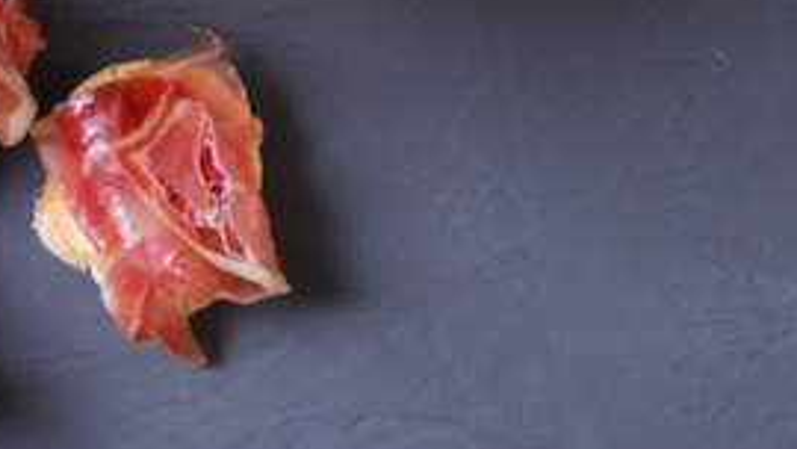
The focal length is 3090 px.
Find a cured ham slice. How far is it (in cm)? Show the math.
Location: (160, 193)
Opposite edges: (137, 63), (190, 361)
Apparent size = √((190 - 137)² + (361 - 63)²) = 303 px
Real size ≈ 8.7 cm
Depth = focal length · real size / apparent size = 3090 · 8.7 / 303 = 88.7 cm
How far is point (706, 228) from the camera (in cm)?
92.4
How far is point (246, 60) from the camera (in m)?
0.922
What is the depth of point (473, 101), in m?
0.924
